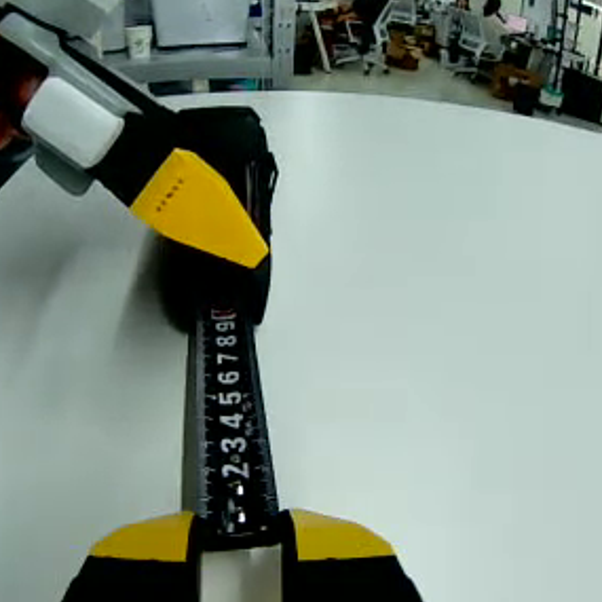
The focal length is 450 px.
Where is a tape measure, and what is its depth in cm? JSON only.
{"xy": [235, 478], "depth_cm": 12.5}
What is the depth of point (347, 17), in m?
3.58
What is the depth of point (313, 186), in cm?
31.4
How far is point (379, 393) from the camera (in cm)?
17.2
